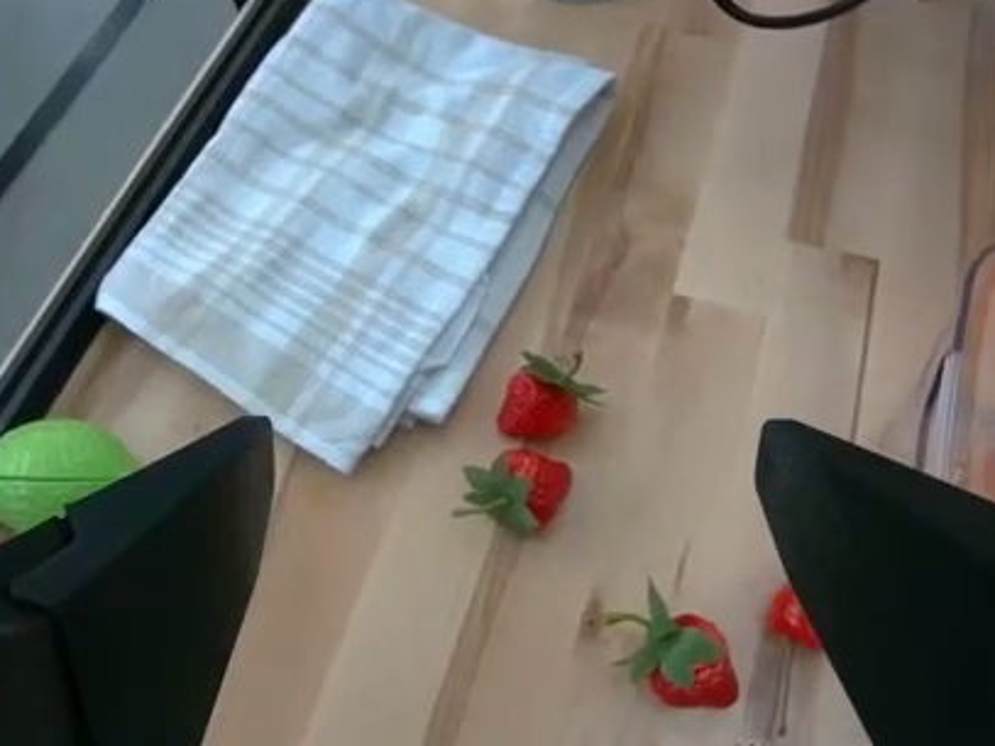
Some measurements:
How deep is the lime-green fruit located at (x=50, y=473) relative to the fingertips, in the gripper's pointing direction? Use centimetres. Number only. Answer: 19.8
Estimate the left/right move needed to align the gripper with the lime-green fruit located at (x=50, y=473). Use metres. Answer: 0.181 left
